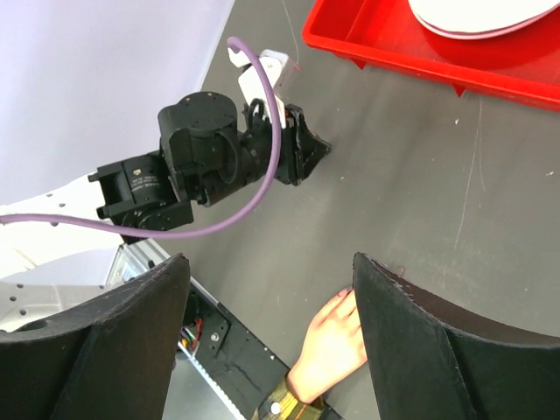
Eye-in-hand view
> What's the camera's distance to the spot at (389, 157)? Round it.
The camera is 0.46 m from the spot at (389, 157).
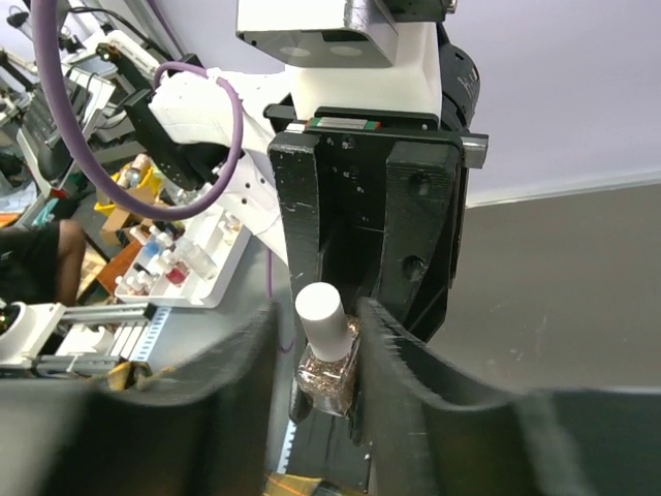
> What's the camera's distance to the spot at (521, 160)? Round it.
The camera is 0.71 m from the spot at (521, 160).
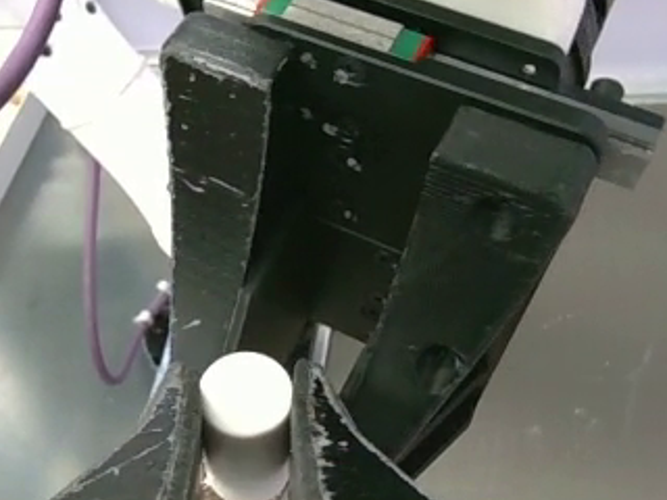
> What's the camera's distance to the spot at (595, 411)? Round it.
The camera is 0.55 m from the spot at (595, 411).
